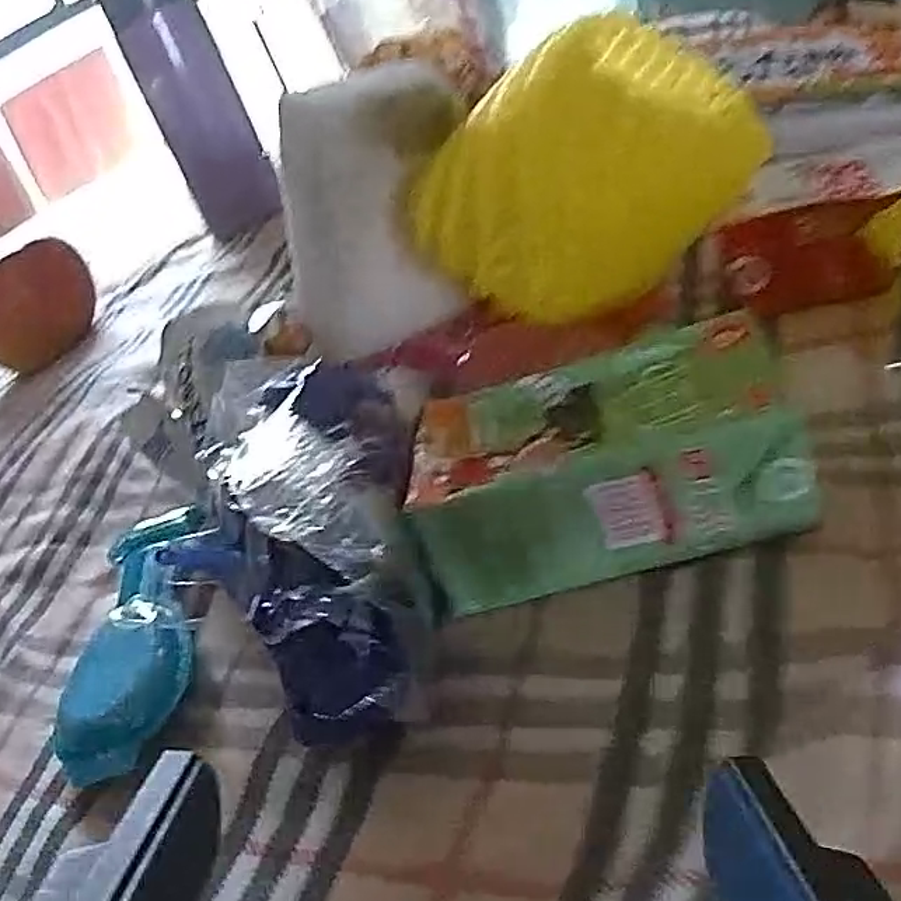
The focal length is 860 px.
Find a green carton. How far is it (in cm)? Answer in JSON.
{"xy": [650, 454], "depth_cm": 17.3}
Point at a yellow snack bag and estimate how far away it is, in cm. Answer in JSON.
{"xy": [613, 143], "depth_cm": 18.6}
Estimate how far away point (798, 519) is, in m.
0.172
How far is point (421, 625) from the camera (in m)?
0.179
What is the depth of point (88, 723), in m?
0.199
